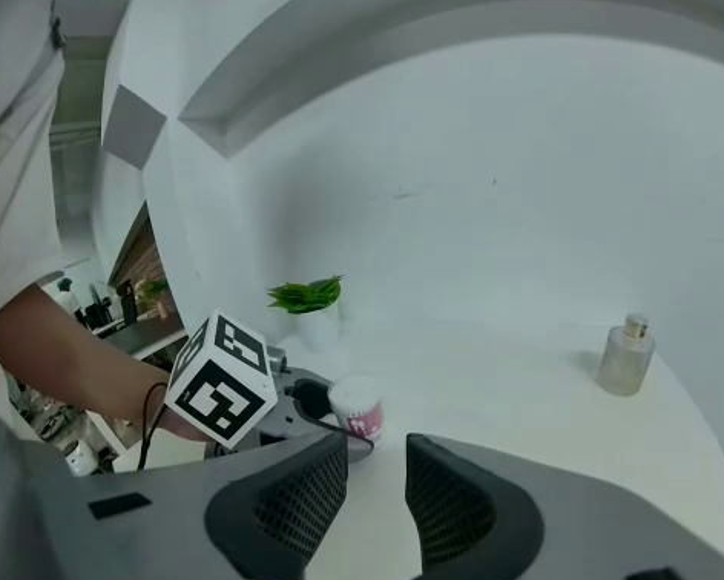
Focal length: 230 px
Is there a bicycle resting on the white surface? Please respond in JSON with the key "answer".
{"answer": "no"}
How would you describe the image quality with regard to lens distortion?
The image shows pronounced wide-angle distortion, with edges that appear curved.
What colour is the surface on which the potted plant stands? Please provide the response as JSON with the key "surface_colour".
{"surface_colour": "white"}
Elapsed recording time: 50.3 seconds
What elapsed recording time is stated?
50.3 seconds
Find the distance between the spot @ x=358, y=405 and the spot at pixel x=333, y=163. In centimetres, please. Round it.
53 centimeters
